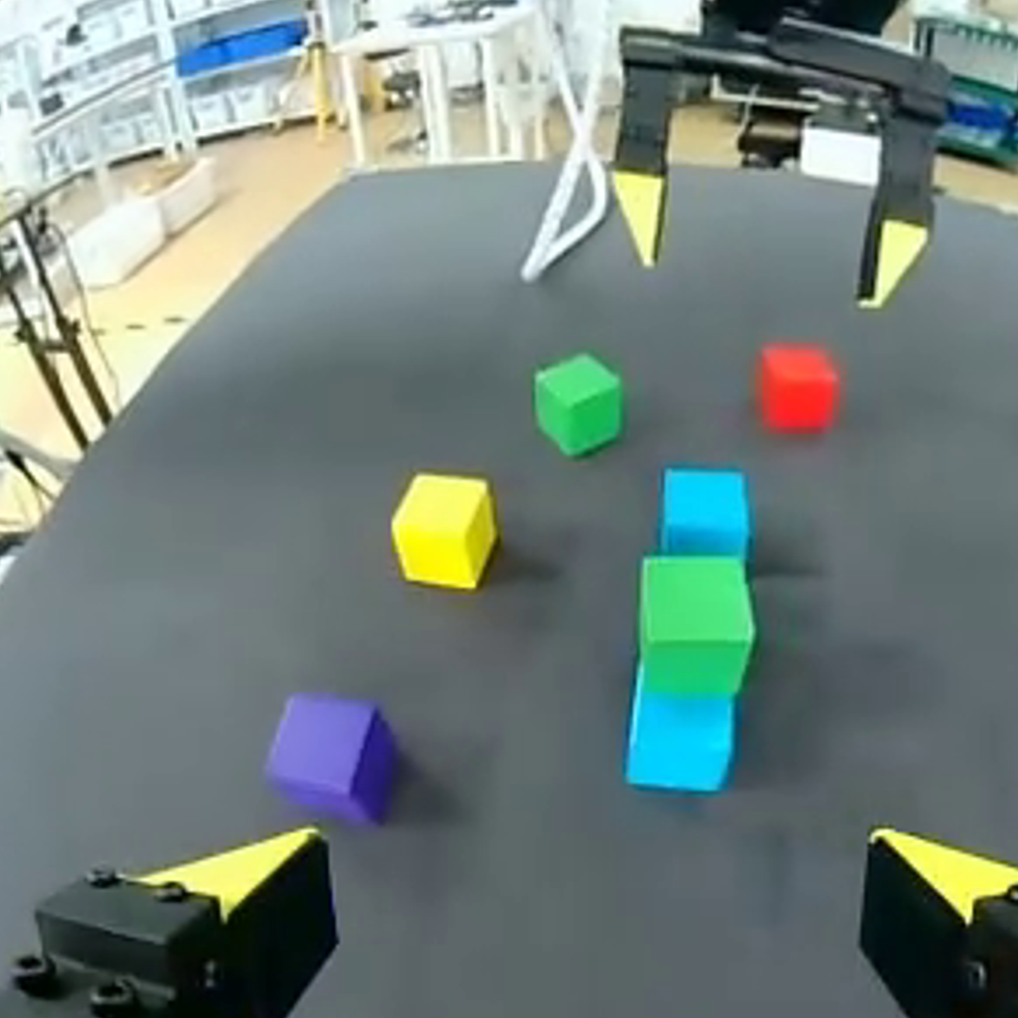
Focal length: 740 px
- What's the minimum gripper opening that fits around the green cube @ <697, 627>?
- 1.2 inches
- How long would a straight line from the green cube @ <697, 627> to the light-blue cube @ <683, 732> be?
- 1.3 inches
